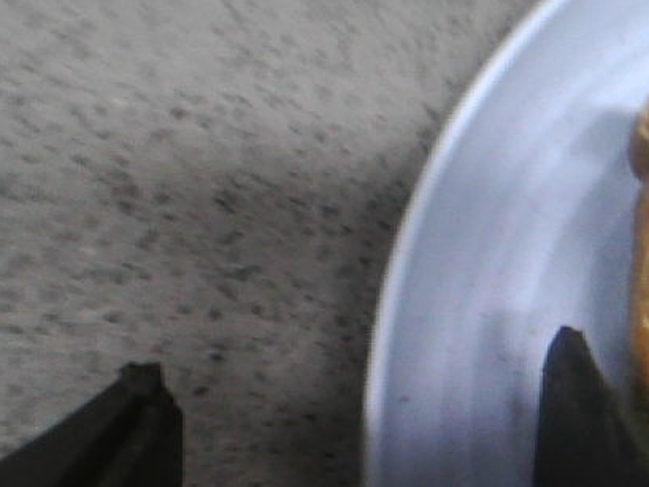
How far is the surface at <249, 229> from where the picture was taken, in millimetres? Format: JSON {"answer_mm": 156}
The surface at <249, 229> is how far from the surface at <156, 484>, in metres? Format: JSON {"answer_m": 0.065}
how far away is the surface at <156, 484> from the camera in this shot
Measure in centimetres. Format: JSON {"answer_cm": 10.1}
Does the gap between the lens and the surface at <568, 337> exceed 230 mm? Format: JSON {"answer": false}
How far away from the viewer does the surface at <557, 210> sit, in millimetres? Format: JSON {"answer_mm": 152}
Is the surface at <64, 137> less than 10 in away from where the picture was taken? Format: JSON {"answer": true}
